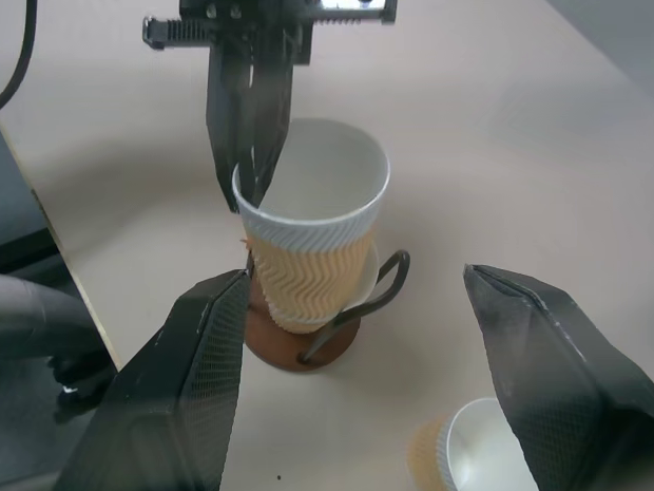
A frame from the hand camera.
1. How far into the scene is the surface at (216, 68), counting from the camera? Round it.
18 cm
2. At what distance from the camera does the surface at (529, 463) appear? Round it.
8 cm
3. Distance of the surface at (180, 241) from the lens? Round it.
34 cm
